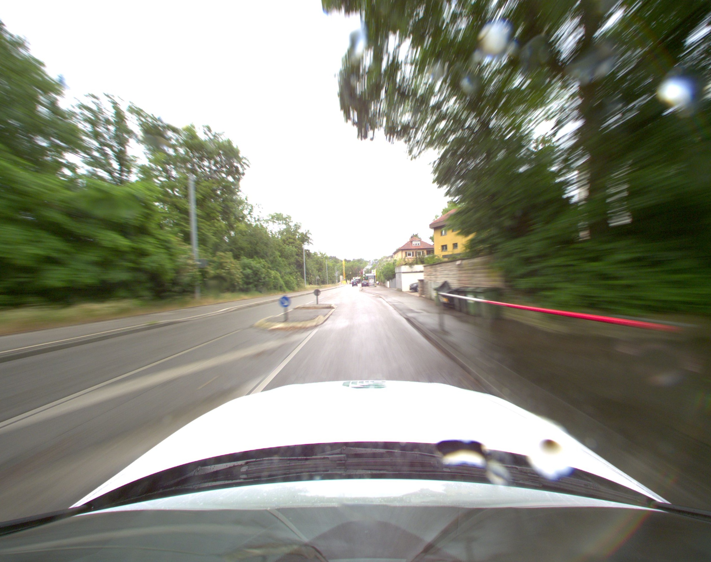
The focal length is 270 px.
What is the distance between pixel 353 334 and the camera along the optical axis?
7.45 m

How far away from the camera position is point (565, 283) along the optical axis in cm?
617

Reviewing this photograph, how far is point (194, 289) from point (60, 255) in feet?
25.4

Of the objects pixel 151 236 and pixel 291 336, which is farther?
pixel 151 236

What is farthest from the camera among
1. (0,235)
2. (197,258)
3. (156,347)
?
(197,258)

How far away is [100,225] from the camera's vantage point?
38.6 ft

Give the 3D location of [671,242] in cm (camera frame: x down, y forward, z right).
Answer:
(-70, 509, 595)

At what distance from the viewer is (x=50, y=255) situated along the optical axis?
9814mm

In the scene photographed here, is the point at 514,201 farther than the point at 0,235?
No

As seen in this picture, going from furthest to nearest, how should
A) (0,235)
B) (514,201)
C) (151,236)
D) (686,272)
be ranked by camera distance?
1. (151,236)
2. (0,235)
3. (514,201)
4. (686,272)

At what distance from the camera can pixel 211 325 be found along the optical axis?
953 centimetres

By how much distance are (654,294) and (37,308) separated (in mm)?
16159

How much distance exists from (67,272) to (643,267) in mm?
17525

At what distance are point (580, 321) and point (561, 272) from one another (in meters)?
1.14

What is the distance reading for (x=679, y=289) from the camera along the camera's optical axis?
494 centimetres

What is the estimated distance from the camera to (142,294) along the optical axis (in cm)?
1338

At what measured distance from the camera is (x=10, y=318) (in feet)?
26.7

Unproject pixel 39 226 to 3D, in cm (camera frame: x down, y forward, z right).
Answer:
(-227, 1155, -1393)

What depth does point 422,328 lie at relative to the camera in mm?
7715

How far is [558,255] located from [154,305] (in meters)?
17.4

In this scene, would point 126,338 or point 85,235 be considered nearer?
point 126,338

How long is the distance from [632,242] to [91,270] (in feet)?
58.8

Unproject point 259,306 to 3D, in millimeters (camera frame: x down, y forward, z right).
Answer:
(1737, 17568, -6705)
